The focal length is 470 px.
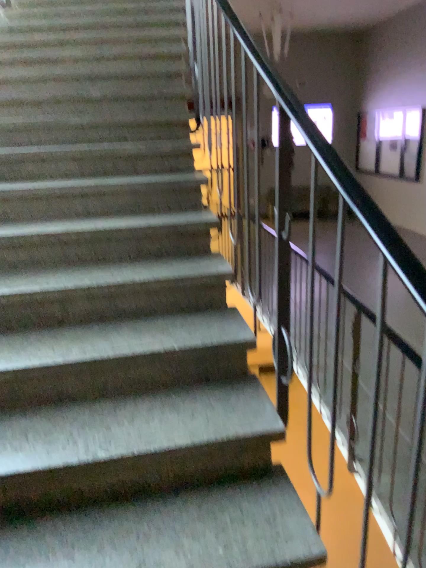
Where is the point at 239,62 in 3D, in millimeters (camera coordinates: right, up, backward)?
(96, 747, -1627)

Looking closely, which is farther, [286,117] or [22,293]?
[22,293]

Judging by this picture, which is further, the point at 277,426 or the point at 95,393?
the point at 95,393

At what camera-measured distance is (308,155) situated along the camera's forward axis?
114 centimetres

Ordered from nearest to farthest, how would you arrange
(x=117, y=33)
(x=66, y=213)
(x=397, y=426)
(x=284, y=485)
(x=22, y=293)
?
(x=284, y=485)
(x=22, y=293)
(x=397, y=426)
(x=66, y=213)
(x=117, y=33)

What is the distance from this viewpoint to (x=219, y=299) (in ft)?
6.22

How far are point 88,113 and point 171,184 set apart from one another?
83cm

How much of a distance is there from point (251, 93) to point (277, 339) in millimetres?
788

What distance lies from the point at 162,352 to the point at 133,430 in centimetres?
29

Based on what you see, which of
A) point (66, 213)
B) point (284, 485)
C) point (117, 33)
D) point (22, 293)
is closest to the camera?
point (284, 485)

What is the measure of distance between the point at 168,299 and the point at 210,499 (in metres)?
0.76

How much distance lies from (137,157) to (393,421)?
1.88 metres

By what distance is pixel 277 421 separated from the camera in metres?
1.45

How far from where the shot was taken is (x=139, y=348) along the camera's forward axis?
1621 mm

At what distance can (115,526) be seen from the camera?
1.26m

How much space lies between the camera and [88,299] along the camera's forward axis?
1778mm

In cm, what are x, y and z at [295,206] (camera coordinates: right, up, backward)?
(22, 19, -127)

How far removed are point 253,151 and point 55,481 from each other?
1.15 metres

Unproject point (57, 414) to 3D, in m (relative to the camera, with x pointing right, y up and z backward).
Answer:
(-0.49, -0.44, -1.50)

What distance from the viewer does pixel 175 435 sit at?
1.39 metres

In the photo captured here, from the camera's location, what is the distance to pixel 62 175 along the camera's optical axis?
2.48 metres

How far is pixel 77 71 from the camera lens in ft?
11.1

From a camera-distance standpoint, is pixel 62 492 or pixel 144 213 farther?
pixel 144 213
